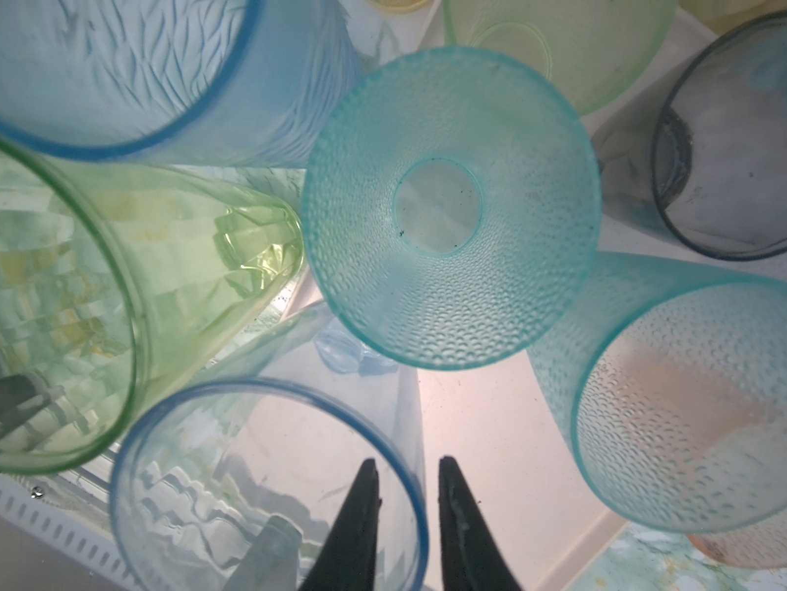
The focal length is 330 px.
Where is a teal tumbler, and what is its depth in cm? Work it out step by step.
Pixel: (742, 395)
Opposite edges: (667, 529), (710, 267)
Size in the image = √((710 − 667)² + (529 − 267)²) = 266 px
Physical size ≈ 8.0 cm
Depth = focal length × physical size ÷ size in the image = 330 × 8.0 ÷ 266 = 9.9 cm
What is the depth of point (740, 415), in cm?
9.9
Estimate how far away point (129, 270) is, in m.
0.074
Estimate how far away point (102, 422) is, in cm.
9.5
